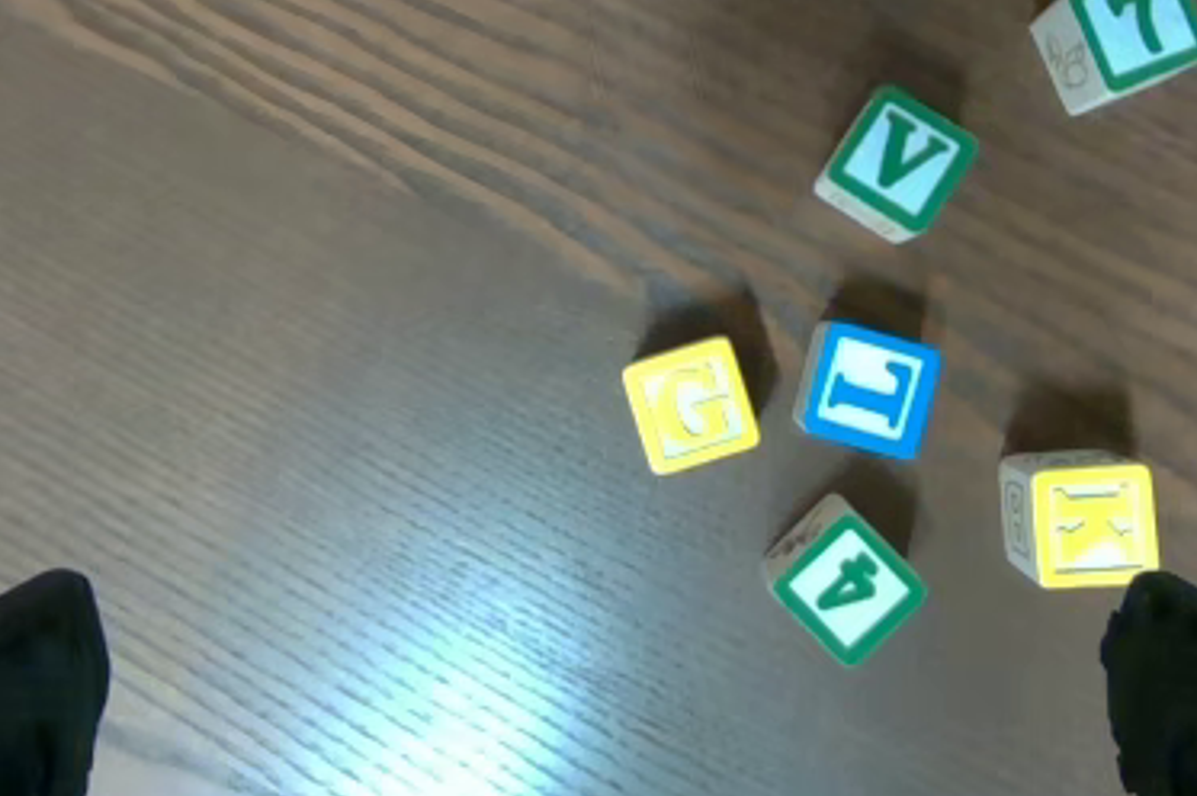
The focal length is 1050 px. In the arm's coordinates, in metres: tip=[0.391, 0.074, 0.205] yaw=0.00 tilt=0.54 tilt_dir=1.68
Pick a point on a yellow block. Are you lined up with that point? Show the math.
Yellow block: pixel (685, 383)
Going straight down, the gripper lands at: (637, 448)
Error right in the picture ≈ 0.013 m
Error up in the picture ≈ 0.017 m
Picture right, in the arm's axes = (cos(yaw), sin(yaw)) = (cos(0.00), sin(0.00)) = (1.000, 0.000)
Picture up, in the arm's axes = (-sin(yaw), cos(yaw)) = (0.000, 1.000)
Move = error right · picture right + error up · picture up = 0.013 · (1.000, 0.000) + 0.017 · (0.000, 1.000) = (0.013, 0.017) m
Target = tip + move = (0.391, 0.074) + (0.013, 0.017) = (0.404, 0.091) m
Length of the move = √(0.013² + 0.017²) = 0.021 m
Lined up (within 0.02 m)? 0.021 ≥ 0.02, so no
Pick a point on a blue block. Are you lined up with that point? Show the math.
Blue block: pixel (868, 383)
Going straight down, the gripper lands at: (637, 448)
Error right in the picture ≈ 0.060 m
Error up in the picture ≈ 0.017 m
Picture right, in the arm's axes = (cos(yaw), sin(yaw)) = (cos(0.00), sin(0.00)) = (1.000, 0.000)
Picture up, in the arm's axes = (-sin(yaw), cos(yaw)) = (0.000, 1.000)
Move = error right · picture right + error up · picture up = 0.060 · (1.000, 0.000) + 0.017 · (0.000, 1.000) = (0.060, 0.017) m
Target = tip + move = (0.391, 0.074) + (0.060, 0.017) = (0.451, 0.091) m
Length of the move = √(0.060² + 0.017²) = 0.062 m
Lined up (within 0.02 m)? 0.062 ≥ 0.02, so no
